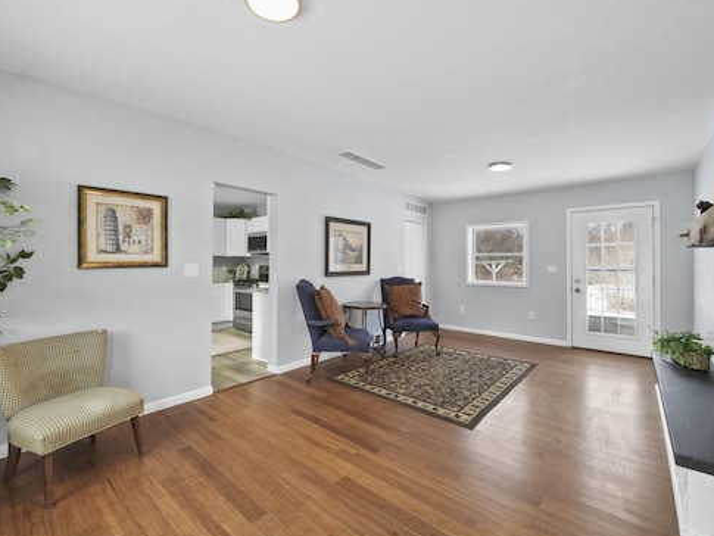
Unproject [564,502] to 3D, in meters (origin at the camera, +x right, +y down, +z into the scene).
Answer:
(1.09, 1.24, 1.87)

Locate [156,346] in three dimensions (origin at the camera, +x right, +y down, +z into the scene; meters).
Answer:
(-1.68, 0.65, 2.86)

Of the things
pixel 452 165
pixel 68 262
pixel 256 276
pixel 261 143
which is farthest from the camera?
pixel 256 276

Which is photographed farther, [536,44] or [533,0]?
[536,44]

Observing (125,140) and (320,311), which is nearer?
(125,140)

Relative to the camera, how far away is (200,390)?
10.3ft

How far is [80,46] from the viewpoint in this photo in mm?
1913

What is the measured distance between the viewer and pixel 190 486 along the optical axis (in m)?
1.96

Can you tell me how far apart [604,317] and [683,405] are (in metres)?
3.22

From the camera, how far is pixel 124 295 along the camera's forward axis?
2660 millimetres

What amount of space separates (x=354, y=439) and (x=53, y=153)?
2894 mm

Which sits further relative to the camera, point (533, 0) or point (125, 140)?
point (125, 140)

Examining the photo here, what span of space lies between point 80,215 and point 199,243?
0.89 metres

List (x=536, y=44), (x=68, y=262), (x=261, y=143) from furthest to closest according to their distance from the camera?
(x=261, y=143) → (x=68, y=262) → (x=536, y=44)

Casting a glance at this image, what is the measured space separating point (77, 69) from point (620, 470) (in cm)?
424

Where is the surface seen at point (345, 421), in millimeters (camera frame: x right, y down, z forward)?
(-98, 1212, 2757)

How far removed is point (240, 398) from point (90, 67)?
2.76 meters

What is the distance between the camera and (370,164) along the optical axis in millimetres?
4215

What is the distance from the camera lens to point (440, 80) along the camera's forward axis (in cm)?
228

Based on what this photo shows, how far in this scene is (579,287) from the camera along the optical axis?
5141 mm

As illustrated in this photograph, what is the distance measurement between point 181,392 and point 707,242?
13.4 ft

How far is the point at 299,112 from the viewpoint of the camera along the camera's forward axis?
9.14ft

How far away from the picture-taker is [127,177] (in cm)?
266
